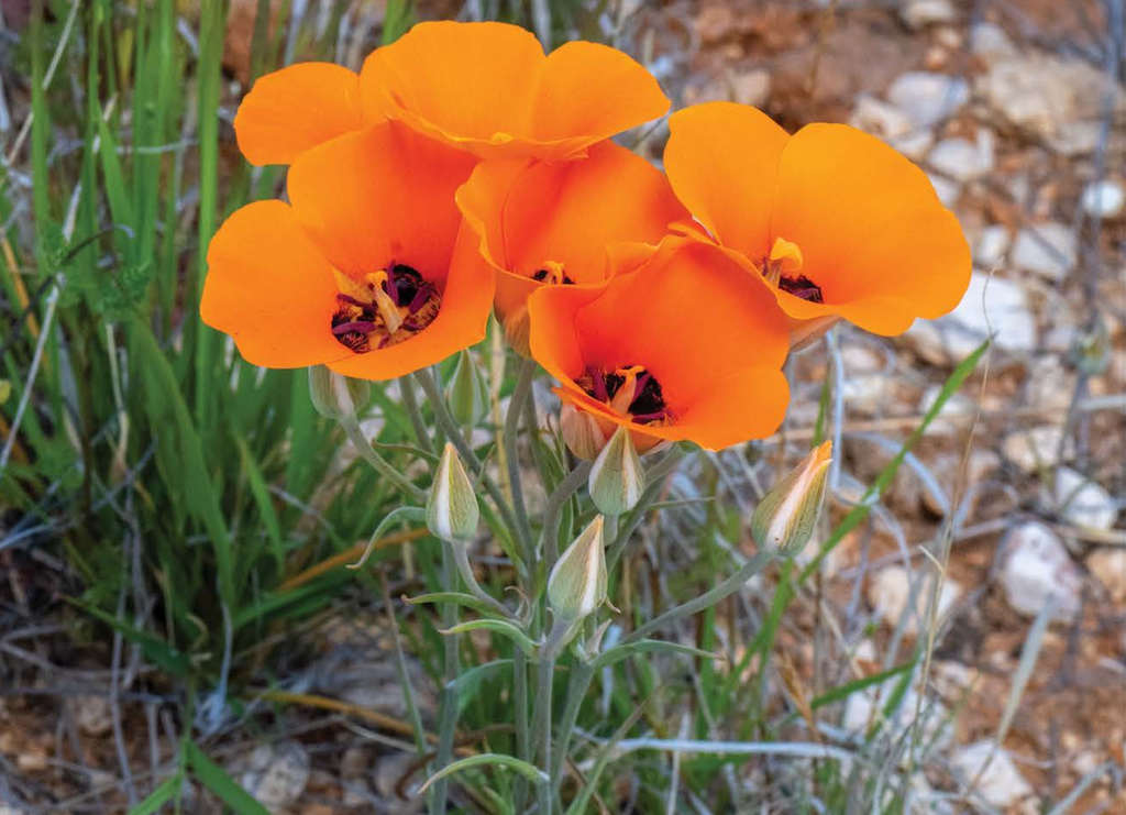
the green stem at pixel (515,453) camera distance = 342 millimeters.
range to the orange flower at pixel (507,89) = 325 millimeters.
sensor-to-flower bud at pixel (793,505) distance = 319 millimeters.
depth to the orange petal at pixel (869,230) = 326 millimeters.
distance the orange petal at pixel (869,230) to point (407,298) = 81 millimeters.
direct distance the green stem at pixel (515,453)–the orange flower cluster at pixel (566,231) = 44 millimeters.
